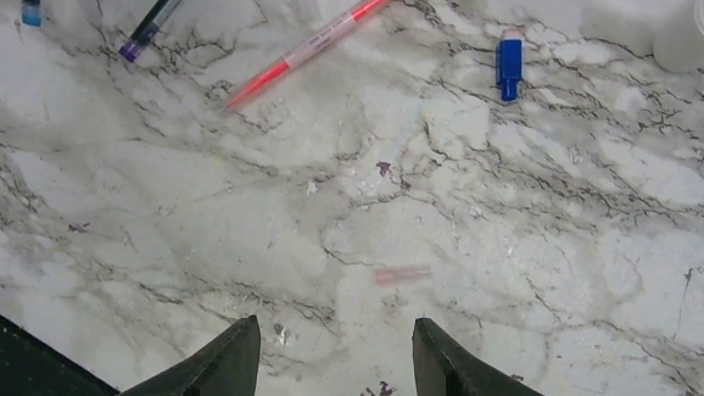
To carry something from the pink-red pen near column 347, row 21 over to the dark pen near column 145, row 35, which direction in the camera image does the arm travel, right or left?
left
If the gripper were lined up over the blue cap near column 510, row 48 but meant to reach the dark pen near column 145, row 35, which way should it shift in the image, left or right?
left
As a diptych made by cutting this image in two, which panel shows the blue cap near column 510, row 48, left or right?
right
